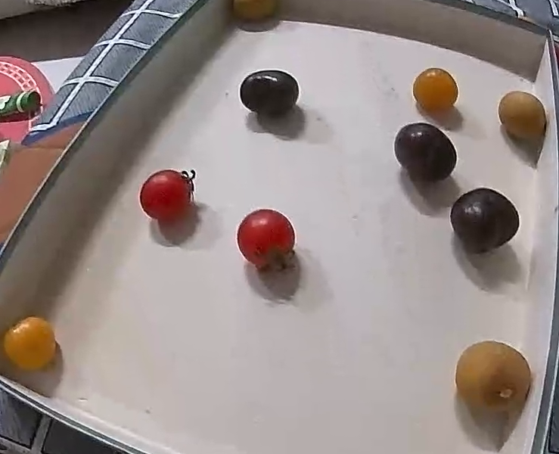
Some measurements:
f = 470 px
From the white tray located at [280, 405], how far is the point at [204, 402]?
Estimated: 0.028 meters.
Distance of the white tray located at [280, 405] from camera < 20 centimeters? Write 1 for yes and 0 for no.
1
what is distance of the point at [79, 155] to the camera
Close to 0.200 meters.
